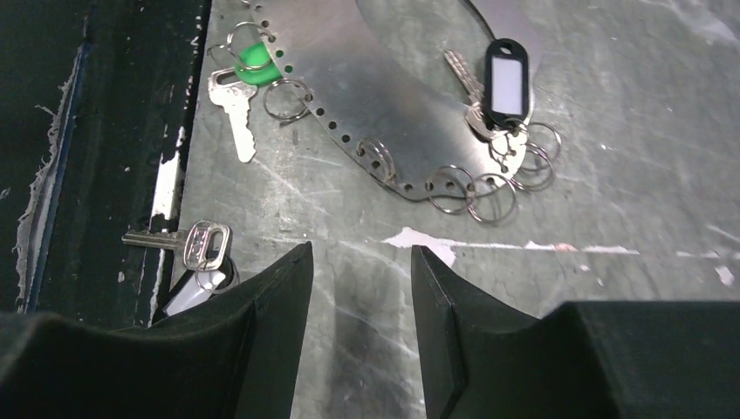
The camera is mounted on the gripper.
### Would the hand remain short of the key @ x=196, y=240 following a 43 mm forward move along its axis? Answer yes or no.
No

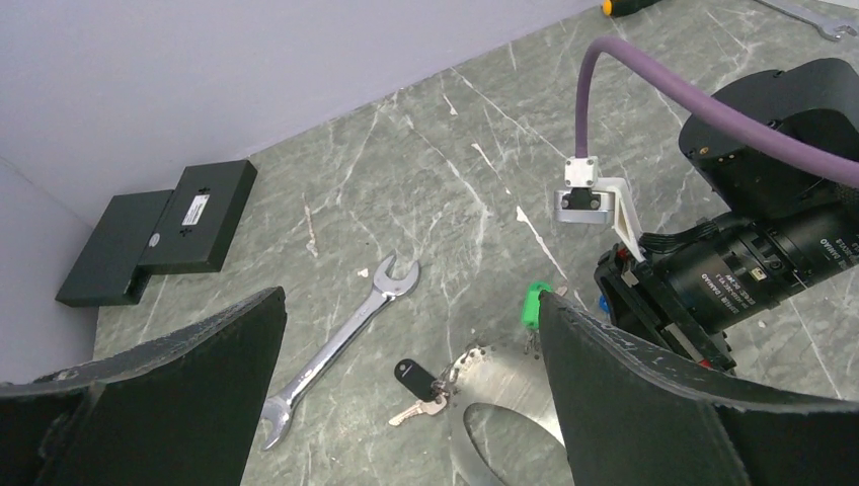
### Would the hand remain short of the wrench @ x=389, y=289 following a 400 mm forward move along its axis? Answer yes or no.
No

